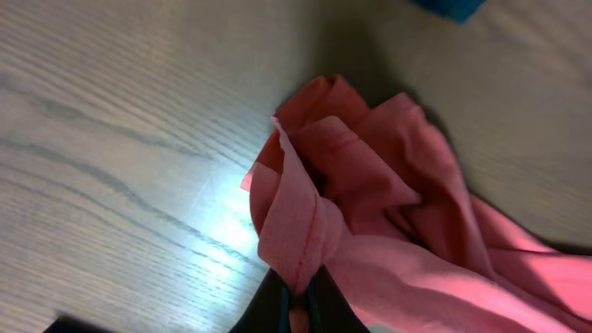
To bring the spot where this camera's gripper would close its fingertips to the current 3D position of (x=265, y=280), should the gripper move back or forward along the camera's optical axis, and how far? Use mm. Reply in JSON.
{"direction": "back", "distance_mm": 20}

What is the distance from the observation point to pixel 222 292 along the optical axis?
10.99 inches

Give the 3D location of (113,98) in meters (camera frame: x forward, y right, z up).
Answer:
(0.242, -0.150, 0.056)

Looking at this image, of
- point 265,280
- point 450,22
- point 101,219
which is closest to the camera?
point 265,280

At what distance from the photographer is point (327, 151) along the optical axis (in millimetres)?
224

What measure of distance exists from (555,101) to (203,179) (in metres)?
0.298

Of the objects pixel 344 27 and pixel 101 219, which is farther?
pixel 101 219

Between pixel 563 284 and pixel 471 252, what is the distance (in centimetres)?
10.3

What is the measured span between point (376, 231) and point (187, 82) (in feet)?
0.631

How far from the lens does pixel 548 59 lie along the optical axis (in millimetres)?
235

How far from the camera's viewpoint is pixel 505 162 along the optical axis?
25.3 centimetres

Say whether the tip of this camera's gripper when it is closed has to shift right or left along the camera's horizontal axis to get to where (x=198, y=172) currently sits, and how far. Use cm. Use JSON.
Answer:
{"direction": "left", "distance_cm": 8.4}

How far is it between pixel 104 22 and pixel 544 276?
42.2cm

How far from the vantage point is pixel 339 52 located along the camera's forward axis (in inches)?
9.24

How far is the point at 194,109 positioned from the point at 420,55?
0.607 ft

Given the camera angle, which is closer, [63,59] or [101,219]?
[63,59]

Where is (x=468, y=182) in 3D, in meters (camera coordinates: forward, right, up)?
(0.256, 0.146, -0.013)

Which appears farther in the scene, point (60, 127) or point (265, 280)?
point (60, 127)

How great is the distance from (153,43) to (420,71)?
0.695 feet

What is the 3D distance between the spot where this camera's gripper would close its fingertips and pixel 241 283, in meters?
0.203

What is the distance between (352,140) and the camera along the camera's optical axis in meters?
0.221

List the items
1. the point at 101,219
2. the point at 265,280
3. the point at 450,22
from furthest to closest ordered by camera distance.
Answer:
the point at 101,219
the point at 450,22
the point at 265,280

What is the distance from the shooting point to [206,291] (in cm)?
27.9

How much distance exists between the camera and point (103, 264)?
273mm

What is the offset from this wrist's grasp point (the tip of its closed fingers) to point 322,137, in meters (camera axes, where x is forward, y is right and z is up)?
(0.125, 0.018, 0.055)

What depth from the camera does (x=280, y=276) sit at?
0.257ft

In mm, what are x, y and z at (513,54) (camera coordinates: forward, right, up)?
(235, 170, 89)
